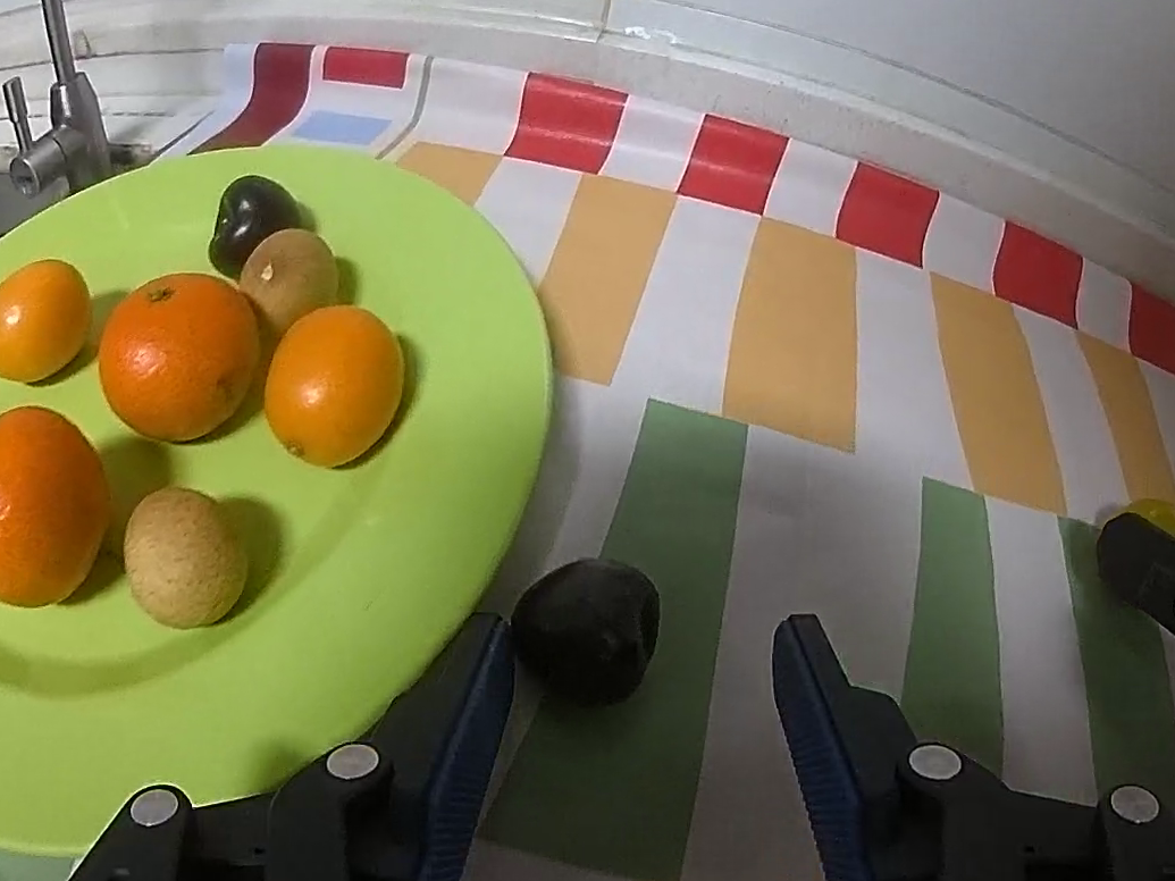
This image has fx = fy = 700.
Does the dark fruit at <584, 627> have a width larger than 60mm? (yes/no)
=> no
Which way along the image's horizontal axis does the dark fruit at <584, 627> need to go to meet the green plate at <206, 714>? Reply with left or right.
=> left
